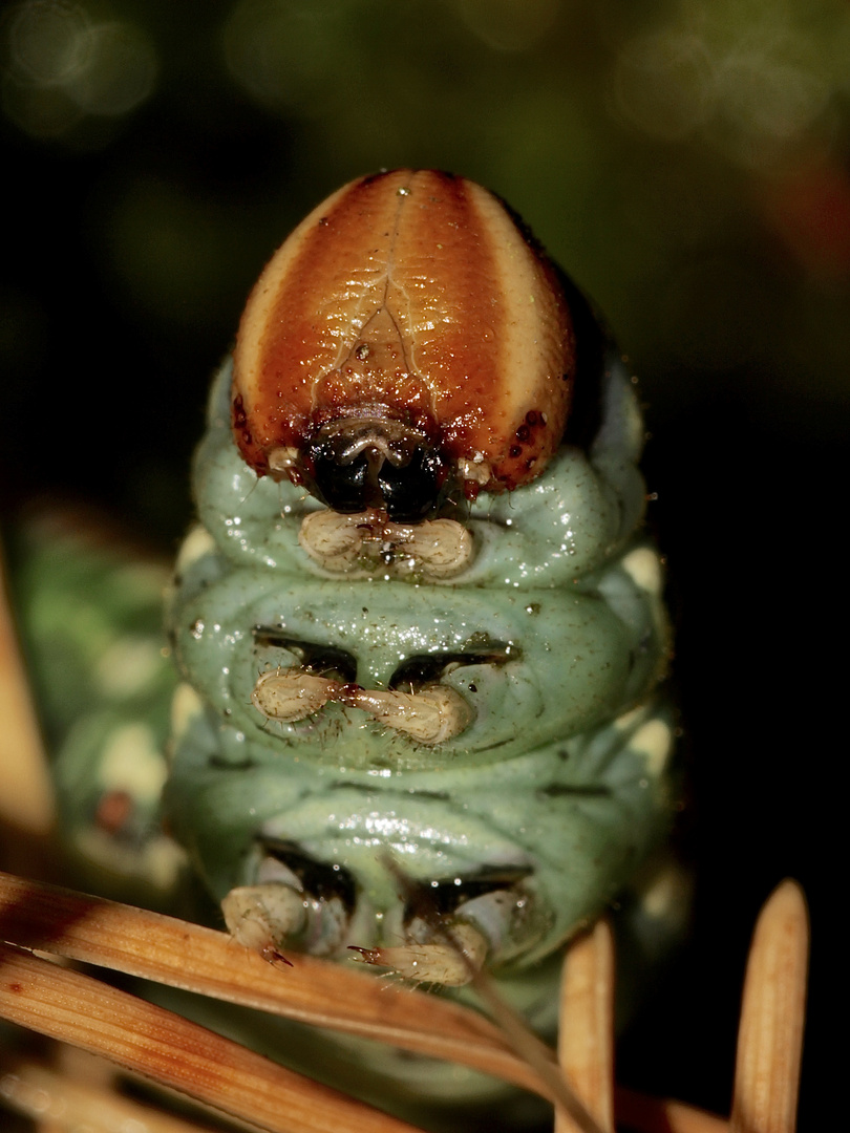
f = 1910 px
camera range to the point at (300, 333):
0.026 m
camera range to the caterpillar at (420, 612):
0.028 m
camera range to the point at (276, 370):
0.026 m
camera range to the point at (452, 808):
0.029 m
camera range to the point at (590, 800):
0.030 m
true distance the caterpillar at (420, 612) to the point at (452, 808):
0.003 m
